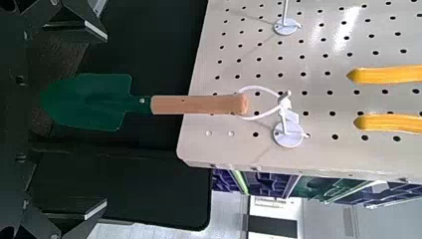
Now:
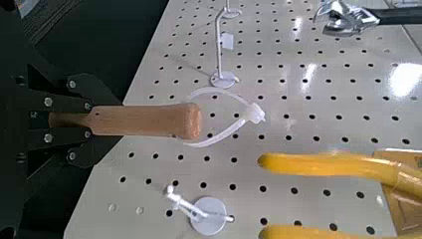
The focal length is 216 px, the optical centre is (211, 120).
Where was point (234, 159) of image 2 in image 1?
[304, 92]
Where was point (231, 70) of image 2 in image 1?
[292, 17]
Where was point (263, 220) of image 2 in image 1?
[334, 136]
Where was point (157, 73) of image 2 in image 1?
[222, 26]
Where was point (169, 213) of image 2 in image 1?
[256, 134]
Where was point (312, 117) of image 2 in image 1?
[375, 53]
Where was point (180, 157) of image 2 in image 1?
[257, 94]
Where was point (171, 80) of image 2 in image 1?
[237, 31]
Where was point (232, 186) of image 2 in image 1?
[305, 113]
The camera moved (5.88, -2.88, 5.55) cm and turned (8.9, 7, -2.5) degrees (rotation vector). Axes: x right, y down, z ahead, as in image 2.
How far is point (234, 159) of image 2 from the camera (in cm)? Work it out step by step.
Same point in image 1: (304, 92)
Lens distortion: small
Corrected for the turn = (304, 92) rotated by (-8.9, -7, 2.5) degrees = (274, 130)
Shift in x = 274 - 234 = 40 px
Pixels from centre = 274 - 211 = 63 px
Depth = (focal length * move right - pixels from centre * move ahead) / shift = (216 * 5.88 - 63 * 5.55) / 40 = (1270.08 - 349.65) / 40 = 920.43 / 40 = 23.0 cm
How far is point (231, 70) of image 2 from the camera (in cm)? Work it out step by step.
Same point in image 1: (292, 17)
Lens distortion: small
Corrected for the turn = (292, 17) rotated by (-8.9, -7, 2.5) degrees = (263, 61)
Shift in x = 263 - 231 = 32 px
Pixels from centre = 263 - 211 = 52 px
Depth = (focal length * move right - pixels from centre * move ahead) / shift = (216 * 5.88 - 52 * 5.55) / 32 = (1270.08 - 288.6) / 32 = 981.48 / 32 = 30.7 cm
